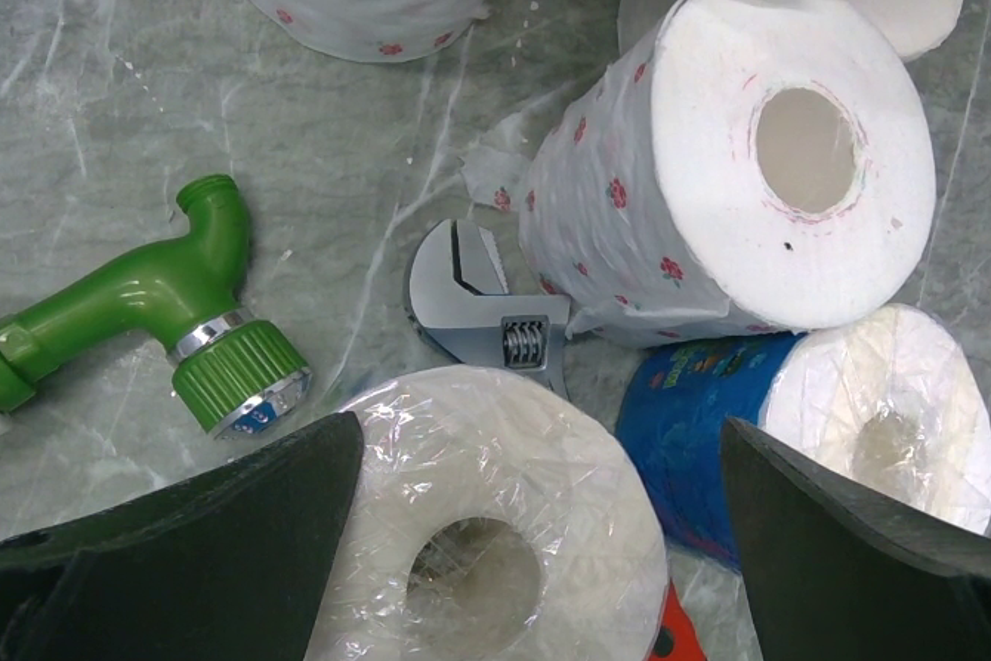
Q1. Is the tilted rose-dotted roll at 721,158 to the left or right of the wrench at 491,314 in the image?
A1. Right

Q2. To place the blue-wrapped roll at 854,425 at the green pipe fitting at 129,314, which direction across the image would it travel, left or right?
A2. Left

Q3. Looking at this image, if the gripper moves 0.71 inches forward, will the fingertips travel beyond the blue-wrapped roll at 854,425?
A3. No

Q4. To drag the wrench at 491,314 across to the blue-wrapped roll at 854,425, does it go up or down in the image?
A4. Down

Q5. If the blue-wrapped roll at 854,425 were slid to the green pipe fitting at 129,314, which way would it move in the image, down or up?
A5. Up

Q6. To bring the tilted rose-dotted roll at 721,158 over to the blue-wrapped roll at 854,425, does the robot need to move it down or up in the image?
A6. Down

